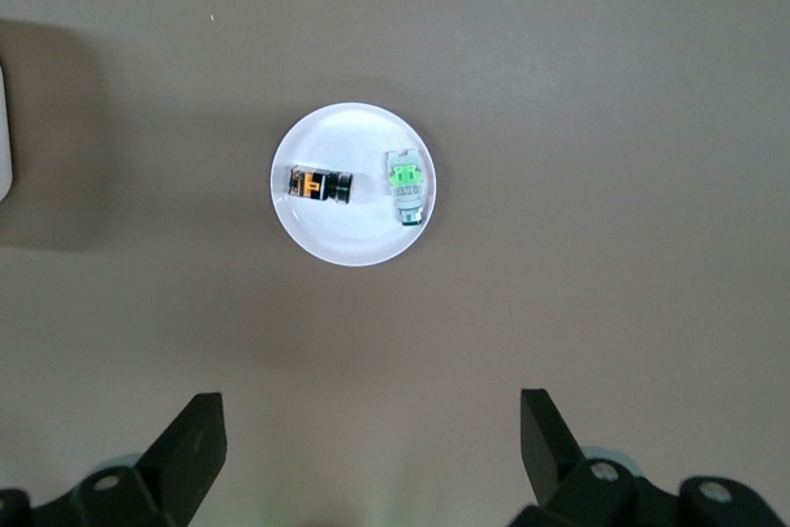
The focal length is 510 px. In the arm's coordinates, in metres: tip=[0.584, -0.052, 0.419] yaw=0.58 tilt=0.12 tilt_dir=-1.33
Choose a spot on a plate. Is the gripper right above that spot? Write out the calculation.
Plate: at (350, 242)
Spot straight below the gripper: (406, 188)
Gap right in the image ≈ -0.066 m
Gap up in the image ≈ -0.068 m
Image right, in the arm's axes = (cos(yaw), sin(yaw)) = (cos(0.58), sin(0.58)) = (0.836, 0.548)
Image up, in the arm's axes = (-sin(yaw), cos(yaw)) = (-0.548, 0.836)
Move = gap right × image right + gap up × image up = -0.066 × (0.836, 0.548) + (-0.068) × (-0.548, 0.836) = (-0.018, -0.093) m
New position = tip + move = (0.584, -0.052) + (-0.018, -0.093) = (0.566, -0.145) m
Distance to move = √((-0.018)² + (-0.093)²) = 0.095 m
Lined up (within 0.02 m)? 0.095 ≥ 0.02, so no
